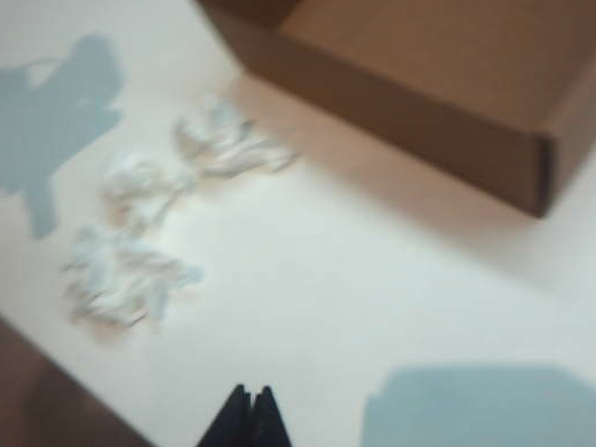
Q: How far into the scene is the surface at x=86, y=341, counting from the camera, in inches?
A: The depth is 11.1 in.
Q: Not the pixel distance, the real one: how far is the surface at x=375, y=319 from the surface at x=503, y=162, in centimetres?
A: Looks like 8.5 cm.
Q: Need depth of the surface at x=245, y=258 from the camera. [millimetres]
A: It's 267 mm away.
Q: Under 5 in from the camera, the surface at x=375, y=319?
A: Nope
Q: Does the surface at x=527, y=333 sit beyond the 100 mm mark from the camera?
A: Yep
